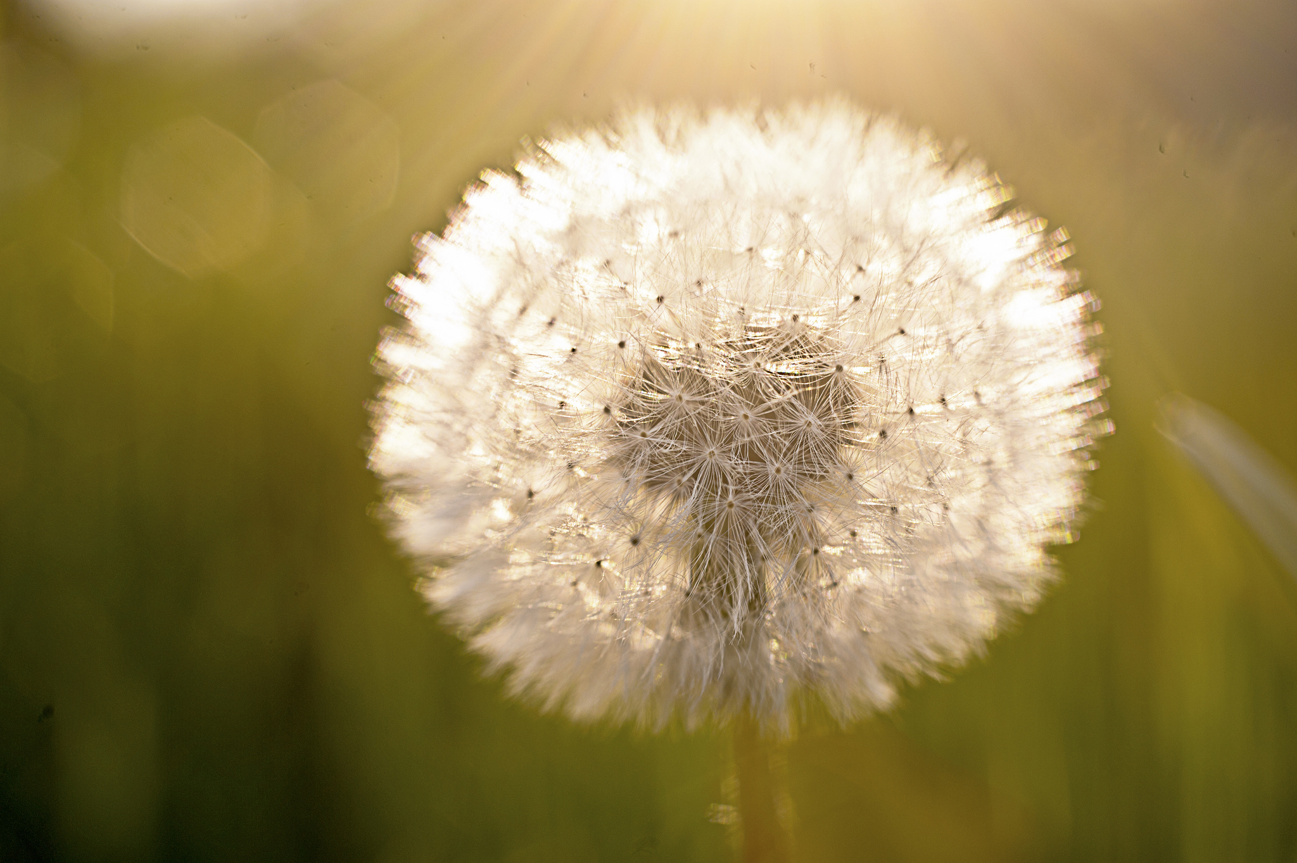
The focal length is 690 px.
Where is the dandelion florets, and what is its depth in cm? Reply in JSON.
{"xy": [734, 413], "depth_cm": 4.0}
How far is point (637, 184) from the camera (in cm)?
4.5
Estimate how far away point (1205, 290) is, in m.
0.056
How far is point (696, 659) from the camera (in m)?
0.040
